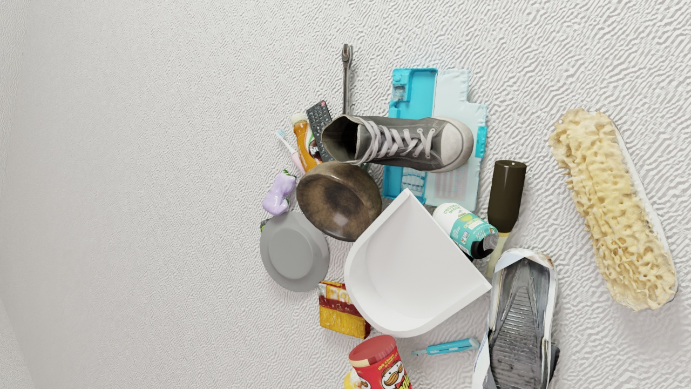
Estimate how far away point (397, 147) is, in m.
0.74
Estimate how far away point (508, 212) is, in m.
0.73
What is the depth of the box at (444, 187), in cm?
82.3
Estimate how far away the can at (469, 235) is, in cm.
75.5
